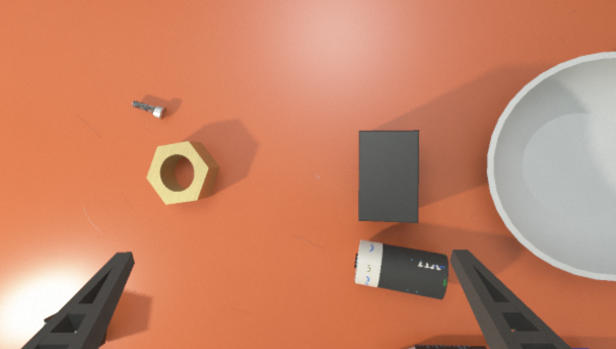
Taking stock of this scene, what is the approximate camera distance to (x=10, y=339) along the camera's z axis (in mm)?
305

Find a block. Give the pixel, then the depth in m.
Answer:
[389, 176], 0.209 m

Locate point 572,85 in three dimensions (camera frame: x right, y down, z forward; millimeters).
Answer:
(141, -48, 222)

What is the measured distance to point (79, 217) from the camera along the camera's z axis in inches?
11.47

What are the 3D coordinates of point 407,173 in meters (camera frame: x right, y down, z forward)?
(0.050, -0.001, 0.208)

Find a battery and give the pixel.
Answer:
[402,269]

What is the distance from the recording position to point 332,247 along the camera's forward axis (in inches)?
10.36

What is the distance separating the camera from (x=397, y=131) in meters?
0.208

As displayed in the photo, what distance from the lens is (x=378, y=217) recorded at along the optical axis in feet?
0.693

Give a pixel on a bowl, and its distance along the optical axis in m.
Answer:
[608,165], 0.233 m

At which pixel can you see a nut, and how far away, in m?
(167, 177), 0.268 m

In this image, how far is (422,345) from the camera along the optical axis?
0.249m

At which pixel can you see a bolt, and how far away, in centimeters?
(156, 111), 26.8 centimeters

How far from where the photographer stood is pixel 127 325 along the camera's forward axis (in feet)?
0.947

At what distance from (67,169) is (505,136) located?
0.297 meters

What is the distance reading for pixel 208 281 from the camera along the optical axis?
0.277 metres

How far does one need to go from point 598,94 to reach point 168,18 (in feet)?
0.878
